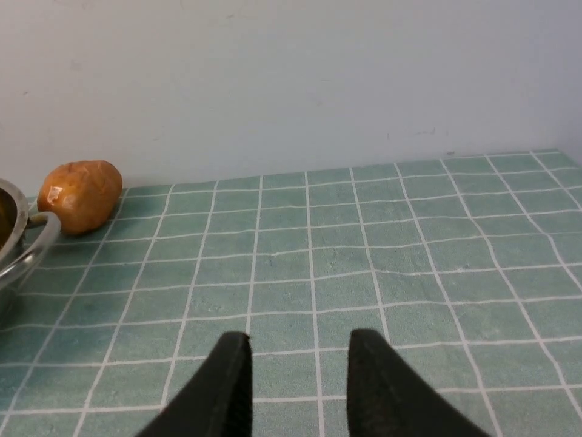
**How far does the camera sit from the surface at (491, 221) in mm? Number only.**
481

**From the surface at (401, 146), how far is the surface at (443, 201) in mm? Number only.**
96

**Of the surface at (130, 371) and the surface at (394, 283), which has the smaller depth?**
surface at (130, 371)

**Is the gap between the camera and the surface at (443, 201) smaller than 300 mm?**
no

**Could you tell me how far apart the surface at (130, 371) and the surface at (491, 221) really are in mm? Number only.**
320

